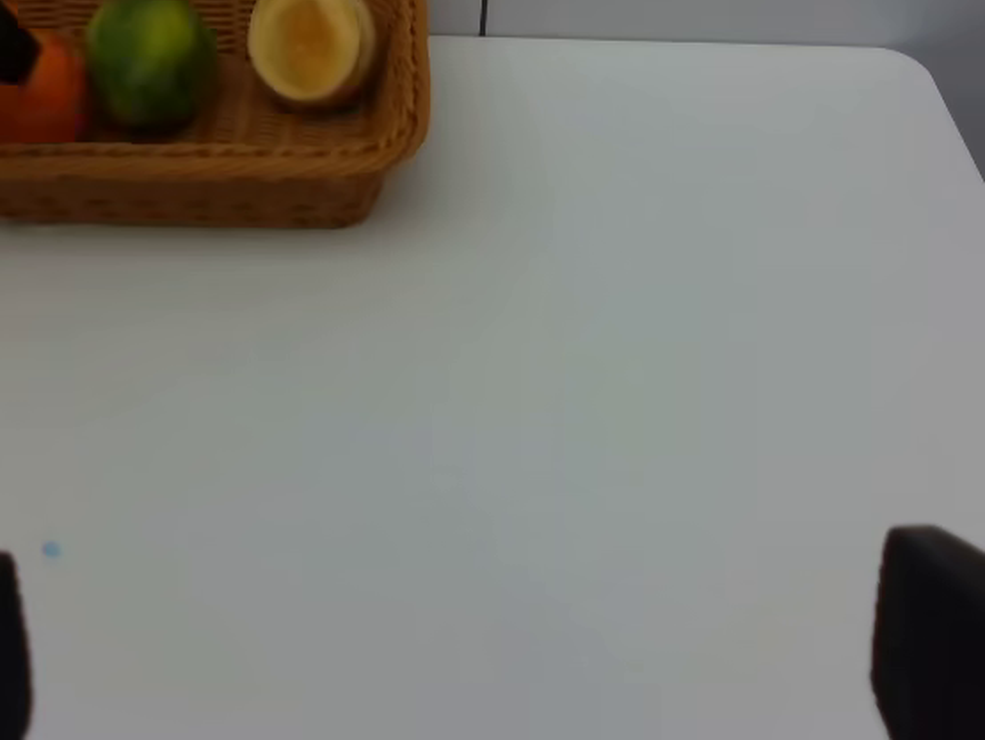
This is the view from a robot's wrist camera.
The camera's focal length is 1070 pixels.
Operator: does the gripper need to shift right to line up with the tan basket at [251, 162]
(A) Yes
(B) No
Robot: B
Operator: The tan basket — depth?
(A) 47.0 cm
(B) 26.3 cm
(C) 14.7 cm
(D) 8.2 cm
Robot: A
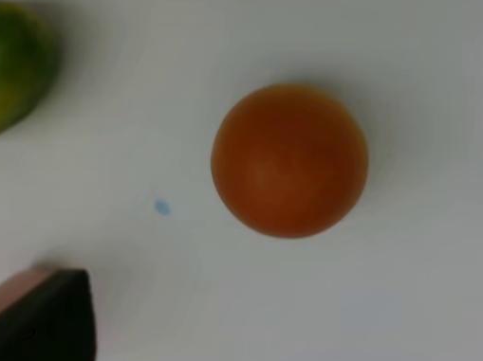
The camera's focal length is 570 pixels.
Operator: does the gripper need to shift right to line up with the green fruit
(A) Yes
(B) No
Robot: B
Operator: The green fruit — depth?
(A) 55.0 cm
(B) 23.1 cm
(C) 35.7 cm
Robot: B
